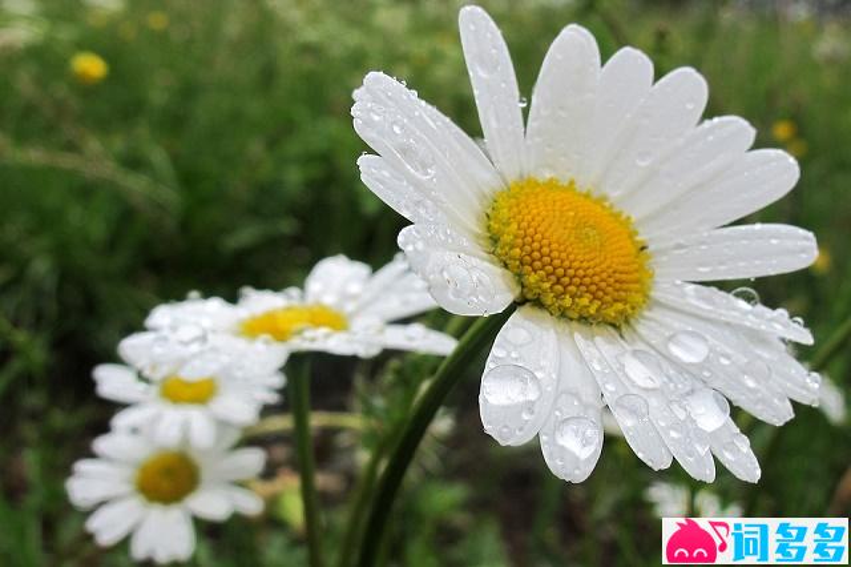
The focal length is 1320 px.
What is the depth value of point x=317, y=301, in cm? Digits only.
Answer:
13.2
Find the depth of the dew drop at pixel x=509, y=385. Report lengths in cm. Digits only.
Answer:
9.3
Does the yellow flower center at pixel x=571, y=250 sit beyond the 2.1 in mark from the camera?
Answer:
Yes.
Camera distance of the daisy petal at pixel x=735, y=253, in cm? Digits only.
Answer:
11.2
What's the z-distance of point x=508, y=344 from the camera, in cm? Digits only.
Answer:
9.6
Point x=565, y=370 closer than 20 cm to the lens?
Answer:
Yes.
